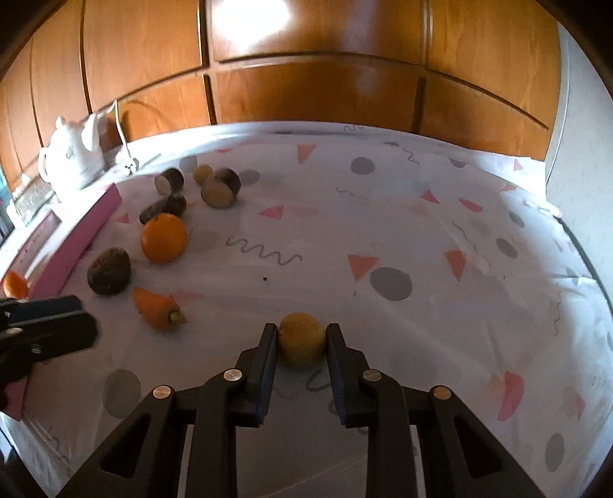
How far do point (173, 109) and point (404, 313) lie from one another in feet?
1.735

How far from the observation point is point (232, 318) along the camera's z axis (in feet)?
0.443

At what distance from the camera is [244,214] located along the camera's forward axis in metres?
0.212

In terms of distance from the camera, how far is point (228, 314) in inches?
5.39

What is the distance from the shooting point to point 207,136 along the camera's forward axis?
0.373m

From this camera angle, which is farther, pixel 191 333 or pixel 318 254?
pixel 318 254

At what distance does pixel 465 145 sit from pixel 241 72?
1.484 feet

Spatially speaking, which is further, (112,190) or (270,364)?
(112,190)

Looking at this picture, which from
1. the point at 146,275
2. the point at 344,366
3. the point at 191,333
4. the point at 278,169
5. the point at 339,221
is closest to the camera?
the point at 344,366

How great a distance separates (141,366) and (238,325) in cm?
6.8

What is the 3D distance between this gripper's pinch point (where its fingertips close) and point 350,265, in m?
0.061

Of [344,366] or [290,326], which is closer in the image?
[344,366]

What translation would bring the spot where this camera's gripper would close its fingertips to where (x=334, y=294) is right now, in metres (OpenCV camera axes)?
(0.019, -0.019, 0.018)

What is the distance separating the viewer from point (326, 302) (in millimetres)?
143

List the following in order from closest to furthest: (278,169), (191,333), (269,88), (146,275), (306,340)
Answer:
(306,340) → (191,333) → (146,275) → (278,169) → (269,88)

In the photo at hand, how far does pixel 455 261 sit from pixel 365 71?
0.352 m

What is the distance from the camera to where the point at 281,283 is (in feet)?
0.504

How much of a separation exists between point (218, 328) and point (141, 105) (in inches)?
21.05

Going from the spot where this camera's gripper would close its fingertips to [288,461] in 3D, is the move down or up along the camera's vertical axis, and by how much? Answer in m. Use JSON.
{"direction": "down", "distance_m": 0.051}

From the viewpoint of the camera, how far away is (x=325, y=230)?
19.2 centimetres

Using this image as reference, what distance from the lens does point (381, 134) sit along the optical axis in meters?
0.348

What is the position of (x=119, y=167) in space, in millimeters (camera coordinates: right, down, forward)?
(-391, -212, 360)

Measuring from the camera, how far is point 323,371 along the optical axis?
0.112m

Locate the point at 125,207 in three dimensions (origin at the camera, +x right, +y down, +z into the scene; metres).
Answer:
(-0.225, -0.075, 0.232)

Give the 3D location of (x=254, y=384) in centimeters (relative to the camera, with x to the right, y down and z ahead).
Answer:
(-1.6, 4.1, 7.3)

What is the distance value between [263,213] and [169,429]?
188mm

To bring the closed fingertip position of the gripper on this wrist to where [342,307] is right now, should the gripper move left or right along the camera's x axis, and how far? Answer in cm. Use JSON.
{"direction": "right", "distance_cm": 2.3}
